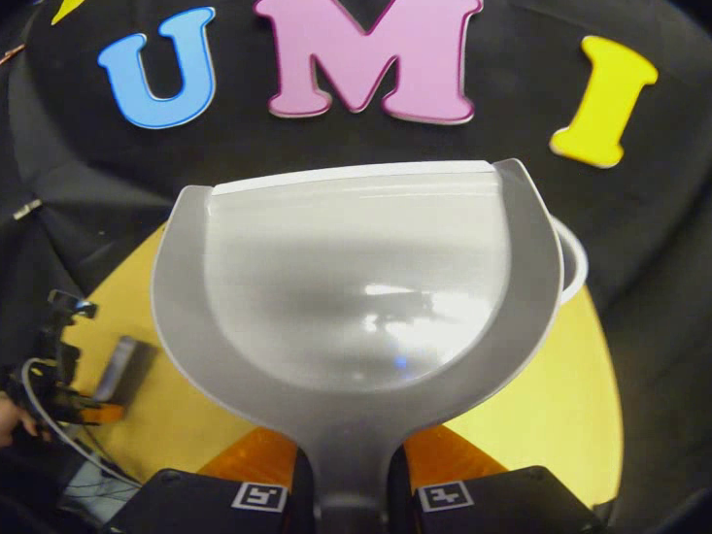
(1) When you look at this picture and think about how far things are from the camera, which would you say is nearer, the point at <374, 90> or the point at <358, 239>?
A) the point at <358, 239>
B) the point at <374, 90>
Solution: A
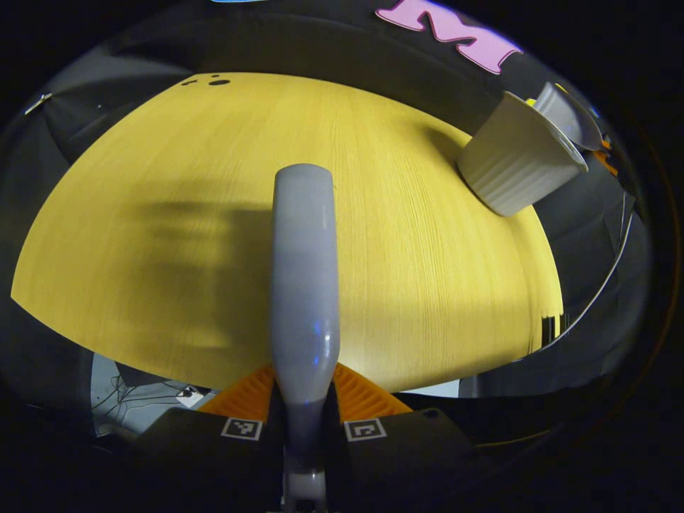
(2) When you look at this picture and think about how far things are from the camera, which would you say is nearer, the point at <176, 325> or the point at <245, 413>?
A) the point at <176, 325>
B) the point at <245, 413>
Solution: B
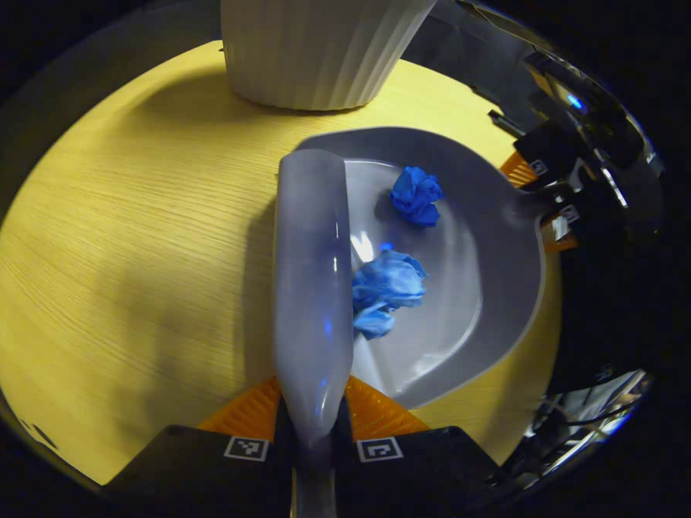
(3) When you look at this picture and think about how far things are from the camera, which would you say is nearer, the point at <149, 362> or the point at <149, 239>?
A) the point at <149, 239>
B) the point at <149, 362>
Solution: B
